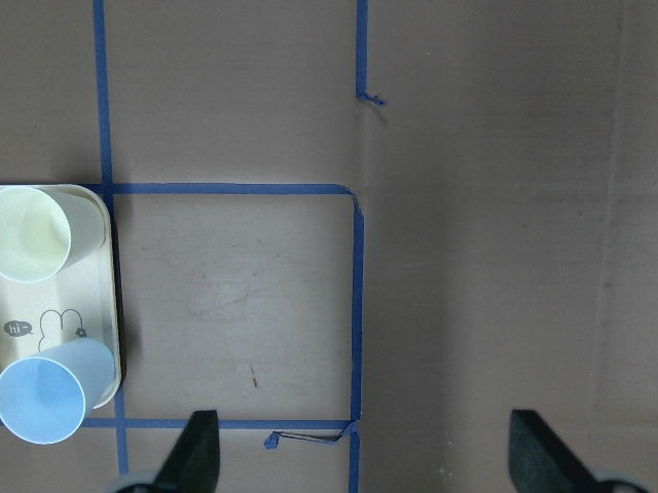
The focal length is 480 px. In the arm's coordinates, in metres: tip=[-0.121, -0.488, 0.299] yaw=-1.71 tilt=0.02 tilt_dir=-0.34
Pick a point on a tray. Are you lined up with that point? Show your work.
Tray: at (63, 308)
Where the gripper would land: (345, 279)
Offset right in the image ≈ -0.280 m
Offset up in the image ≈ -0.023 m
Image right, in the arm's axes = (cos(yaw), sin(yaw)) = (cos(-1.71), sin(-1.71)) = (-0.139, -0.990)
Image up, in the arm's axes = (-sin(yaw), cos(yaw)) = (0.990, -0.139)
Move = offset right × image right + offset up × image up = -0.280 × (-0.139, -0.990) + (-0.023) × (0.990, -0.139) = (0.016, 0.280) m
New position = tip + move = (-0.121, -0.488) + (0.016, 0.280) = (-0.105, -0.208) m
Length of the move = √(0.016² + 0.280²) = 0.280 m
Lined up (within 0.02 m)? 0.280 ≥ 0.02, so no
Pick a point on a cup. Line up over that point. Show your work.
Cup: at (51, 389)
Where the gripper would land: (345, 279)
Offset right in the image ≈ -0.281 m
Offset up in the image ≈ -0.095 m
Image right, in the arm's axes = (cos(yaw), sin(yaw)) = (cos(-1.71), sin(-1.71)) = (-0.139, -0.990)
Image up, in the arm's axes = (-sin(yaw), cos(yaw)) = (0.990, -0.139)
Move = offset right × image right + offset up × image up = -0.281 × (-0.139, -0.990) + (-0.095) × (0.990, -0.139) = (-0.055, 0.291) m
New position = tip + move = (-0.121, -0.488) + (-0.055, 0.291) = (-0.176, -0.197) m
Length of the move = √((-0.055)² + 0.291²) = 0.296 m
Lined up before the move (within 0.02 m)? 0.296 ≥ 0.02, so no
